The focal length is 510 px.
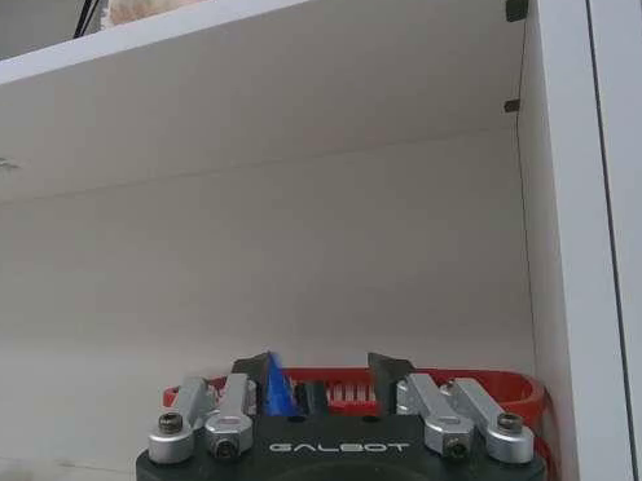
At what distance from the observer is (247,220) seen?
514 millimetres

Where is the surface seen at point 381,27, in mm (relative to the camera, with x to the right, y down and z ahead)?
(33, -118, 287)

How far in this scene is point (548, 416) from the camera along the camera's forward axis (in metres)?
0.299

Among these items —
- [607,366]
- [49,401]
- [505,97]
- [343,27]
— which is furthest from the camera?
[49,401]

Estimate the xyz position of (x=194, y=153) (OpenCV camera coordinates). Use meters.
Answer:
(-0.119, -0.082, 0.476)

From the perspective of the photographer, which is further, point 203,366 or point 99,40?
point 203,366

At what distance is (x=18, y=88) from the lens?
33.4 cm

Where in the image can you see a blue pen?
[273,391]

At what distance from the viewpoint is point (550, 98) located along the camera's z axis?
21.6 cm

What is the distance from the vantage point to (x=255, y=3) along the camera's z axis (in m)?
0.270

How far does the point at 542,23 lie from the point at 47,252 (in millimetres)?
579

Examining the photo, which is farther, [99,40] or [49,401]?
[49,401]

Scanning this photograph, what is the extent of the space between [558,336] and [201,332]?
363 millimetres

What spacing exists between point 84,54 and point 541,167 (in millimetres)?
271

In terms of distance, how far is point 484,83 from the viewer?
360mm

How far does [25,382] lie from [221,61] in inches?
19.17

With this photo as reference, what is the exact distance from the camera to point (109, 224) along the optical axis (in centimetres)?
57.2

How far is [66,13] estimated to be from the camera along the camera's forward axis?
63.7 cm
